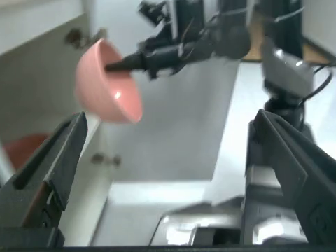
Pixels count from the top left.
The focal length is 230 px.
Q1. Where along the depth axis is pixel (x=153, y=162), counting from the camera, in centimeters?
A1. 77cm

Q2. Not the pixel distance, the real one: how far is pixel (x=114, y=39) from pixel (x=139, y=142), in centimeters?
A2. 32cm

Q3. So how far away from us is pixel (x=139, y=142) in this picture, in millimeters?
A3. 722mm

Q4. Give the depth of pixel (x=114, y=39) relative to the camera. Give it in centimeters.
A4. 53cm

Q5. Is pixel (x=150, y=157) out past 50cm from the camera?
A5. Yes

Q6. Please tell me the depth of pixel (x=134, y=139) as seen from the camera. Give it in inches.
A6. 28in

